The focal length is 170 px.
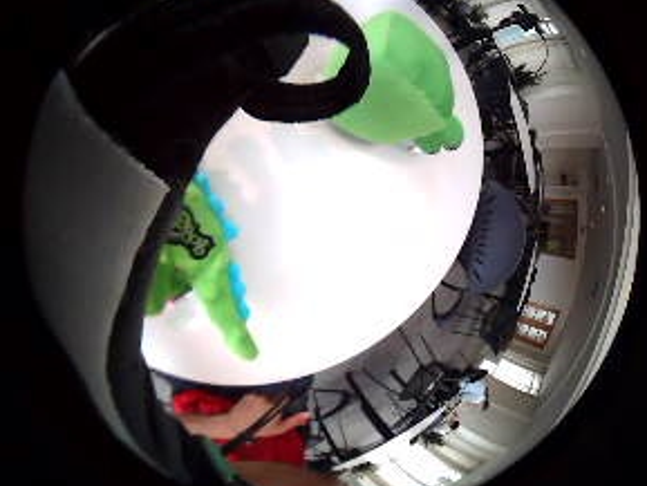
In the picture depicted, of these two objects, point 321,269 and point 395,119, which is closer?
point 395,119

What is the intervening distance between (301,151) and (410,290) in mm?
273

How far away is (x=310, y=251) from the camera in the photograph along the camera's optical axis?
200mm

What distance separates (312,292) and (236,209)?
0.440ft

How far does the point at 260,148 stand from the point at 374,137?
0.123 meters

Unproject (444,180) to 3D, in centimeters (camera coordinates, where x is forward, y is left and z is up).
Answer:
(24.7, -21.5, 11.0)

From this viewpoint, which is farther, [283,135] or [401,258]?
[401,258]

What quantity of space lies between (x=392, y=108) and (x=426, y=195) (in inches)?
6.74

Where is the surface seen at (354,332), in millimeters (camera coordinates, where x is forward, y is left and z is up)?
(246, -49, -142)

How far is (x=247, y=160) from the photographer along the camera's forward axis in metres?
0.157

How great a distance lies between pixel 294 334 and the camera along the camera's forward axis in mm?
216

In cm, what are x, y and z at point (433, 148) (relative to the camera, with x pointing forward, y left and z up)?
(18.0, -14.7, 12.4)

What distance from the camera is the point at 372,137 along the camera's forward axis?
15.8cm

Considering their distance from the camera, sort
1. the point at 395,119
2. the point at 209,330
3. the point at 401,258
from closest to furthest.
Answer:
the point at 395,119, the point at 209,330, the point at 401,258

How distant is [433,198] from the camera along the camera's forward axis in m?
0.245

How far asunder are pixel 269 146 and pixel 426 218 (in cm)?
25.1

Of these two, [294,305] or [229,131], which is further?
[294,305]

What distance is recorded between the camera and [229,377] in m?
0.200

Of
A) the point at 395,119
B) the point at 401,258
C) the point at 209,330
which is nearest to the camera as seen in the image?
the point at 395,119

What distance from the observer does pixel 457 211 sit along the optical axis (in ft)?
0.907

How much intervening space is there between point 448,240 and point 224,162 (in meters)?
0.381

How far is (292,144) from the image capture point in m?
0.167

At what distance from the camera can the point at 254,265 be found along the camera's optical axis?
0.183 meters
